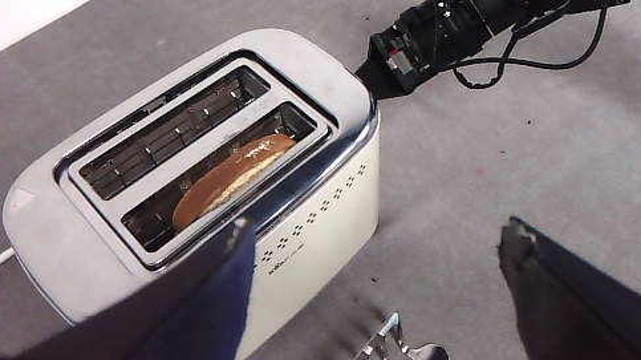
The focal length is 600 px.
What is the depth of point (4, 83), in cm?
69.3
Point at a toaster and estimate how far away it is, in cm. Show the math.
Location: (88, 210)
Edges: (60, 313), (373, 100)
Size in pixels = √((373 − 60)² + (313 − 100)²) = 379 px
Actual size ≈ 24.0 cm
Distance = focal length × actual size / size in pixels = 600 × 24.0 / 379 = 38.0 cm
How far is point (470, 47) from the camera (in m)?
0.564
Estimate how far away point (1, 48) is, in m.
0.715
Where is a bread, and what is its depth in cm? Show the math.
Location: (227, 177)
Edges: (173, 219), (284, 136)
Size in pixels = √((284 − 173)² + (219 − 136)²) = 139 px
Actual size ≈ 9.5 cm
Distance = focal length × actual size / size in pixels = 600 × 9.5 / 139 = 41.0 cm
